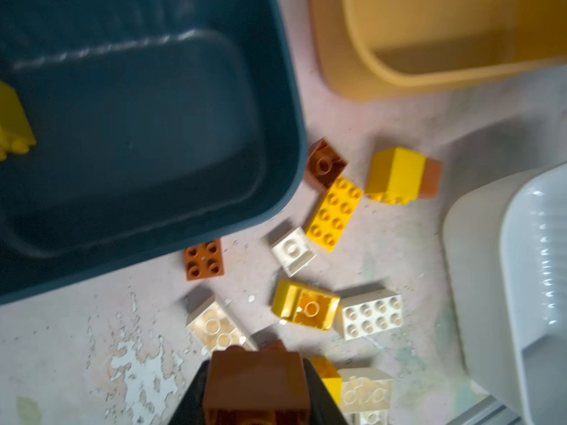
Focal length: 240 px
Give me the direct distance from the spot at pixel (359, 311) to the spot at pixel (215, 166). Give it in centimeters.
18.7
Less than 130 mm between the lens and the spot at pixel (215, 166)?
no
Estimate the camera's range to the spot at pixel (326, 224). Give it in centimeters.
23.3
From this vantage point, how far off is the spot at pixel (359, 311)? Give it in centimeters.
23.7
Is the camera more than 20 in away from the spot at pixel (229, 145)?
no
